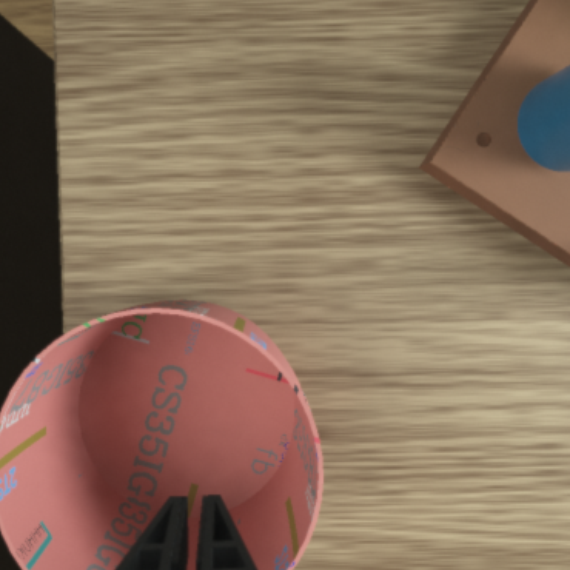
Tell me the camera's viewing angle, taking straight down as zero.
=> approximately 5°
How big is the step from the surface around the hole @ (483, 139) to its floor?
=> approximately 3 mm
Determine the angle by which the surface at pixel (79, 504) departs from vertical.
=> approximately 5°
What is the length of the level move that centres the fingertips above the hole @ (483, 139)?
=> approximately 160 mm
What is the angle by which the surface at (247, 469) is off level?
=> approximately 0°
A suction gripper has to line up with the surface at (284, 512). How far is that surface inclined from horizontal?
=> approximately 86°
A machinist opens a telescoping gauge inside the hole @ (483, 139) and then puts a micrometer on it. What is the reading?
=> approximately 6 mm
